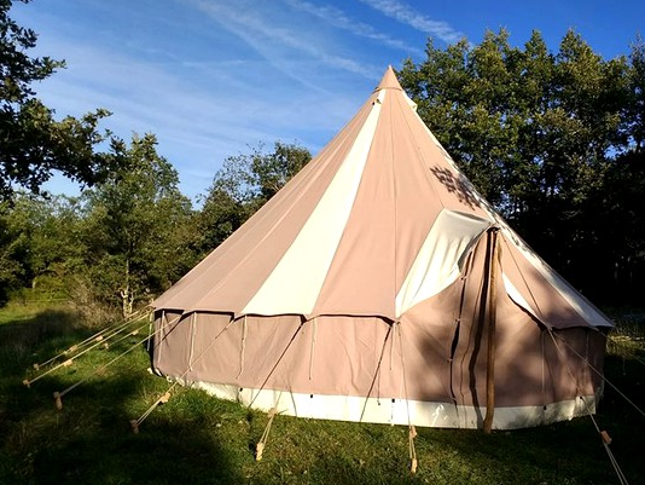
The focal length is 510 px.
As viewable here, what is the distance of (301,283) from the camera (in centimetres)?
600

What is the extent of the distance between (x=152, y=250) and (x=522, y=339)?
43.2ft

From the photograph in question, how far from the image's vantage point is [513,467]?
4.43m

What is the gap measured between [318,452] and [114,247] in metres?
13.5

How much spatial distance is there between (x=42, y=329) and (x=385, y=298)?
10.1 m

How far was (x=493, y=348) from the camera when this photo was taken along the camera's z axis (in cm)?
527

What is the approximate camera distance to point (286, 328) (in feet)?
19.1

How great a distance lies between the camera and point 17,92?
795cm

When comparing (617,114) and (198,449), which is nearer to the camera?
(198,449)

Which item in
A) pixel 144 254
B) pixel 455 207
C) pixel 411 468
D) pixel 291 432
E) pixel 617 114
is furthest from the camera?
pixel 617 114

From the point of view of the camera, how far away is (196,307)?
6.34m

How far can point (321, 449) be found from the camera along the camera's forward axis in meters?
4.73

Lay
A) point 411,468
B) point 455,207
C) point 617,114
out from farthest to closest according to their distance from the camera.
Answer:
1. point 617,114
2. point 455,207
3. point 411,468

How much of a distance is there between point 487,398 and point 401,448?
3.86 feet

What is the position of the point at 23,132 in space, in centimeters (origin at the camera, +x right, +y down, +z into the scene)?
(-410, -150, 732)

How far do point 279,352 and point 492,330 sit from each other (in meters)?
2.37

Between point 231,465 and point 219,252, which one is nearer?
point 231,465

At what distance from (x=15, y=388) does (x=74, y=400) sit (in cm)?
109

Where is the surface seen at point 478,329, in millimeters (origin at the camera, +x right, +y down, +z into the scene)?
(1761, 978, 5601)

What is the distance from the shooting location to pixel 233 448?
4713 millimetres

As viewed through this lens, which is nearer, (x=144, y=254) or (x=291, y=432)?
(x=291, y=432)

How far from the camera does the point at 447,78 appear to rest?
80.3 ft

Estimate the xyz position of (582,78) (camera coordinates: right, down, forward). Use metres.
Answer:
(11.31, -7.12, 21.91)
